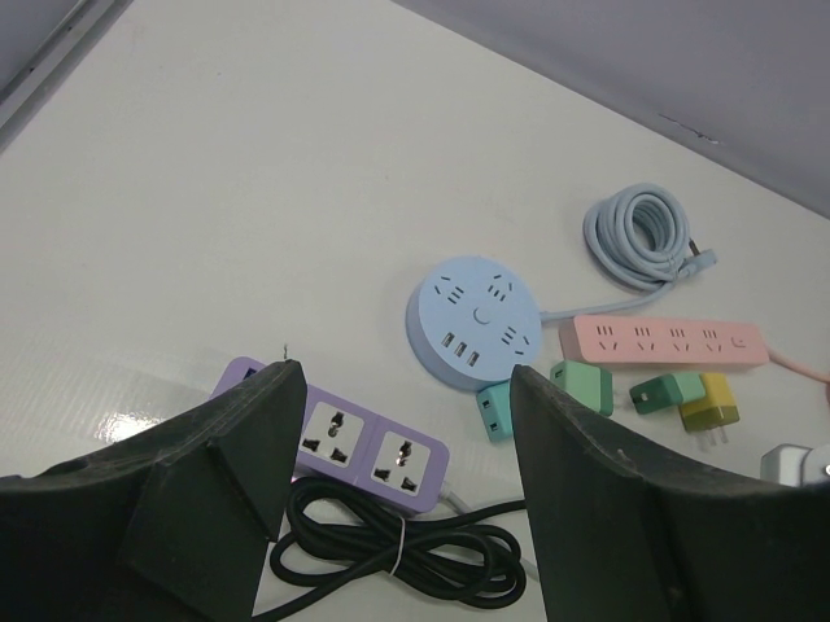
The plug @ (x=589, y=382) would fall on which page of a book spread, right or left, if the image is printed as-is? right
If you ran np.fliplr on the photo, which side would the plug appear on, left or right? left
Which way should the gripper move sideways to back away from the round blue socket, left or right, from the camera's view? left
